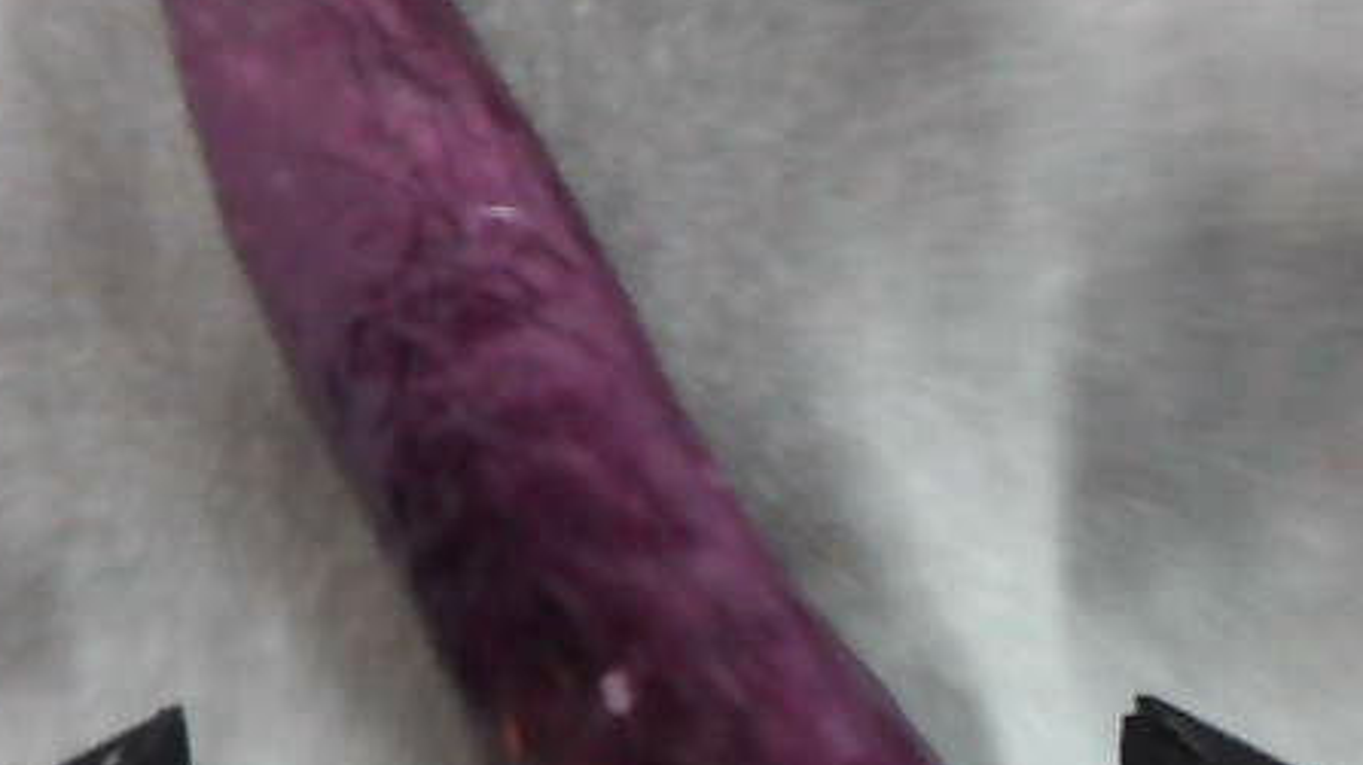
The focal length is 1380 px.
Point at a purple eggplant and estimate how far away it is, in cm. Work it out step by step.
Pixel: (574, 498)
Opposite edges: (397, 560), (673, 391)
Apparent size = sqrt((673 - 397)**2 + (560 - 391)**2) = 324 px
Actual size ~ 3.1 cm
Distance = focal length * actual size / apparent size = 1380 * 3.1 / 324 = 13.2 cm
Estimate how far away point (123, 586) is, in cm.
15.4
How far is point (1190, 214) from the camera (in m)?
0.158
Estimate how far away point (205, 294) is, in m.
0.154
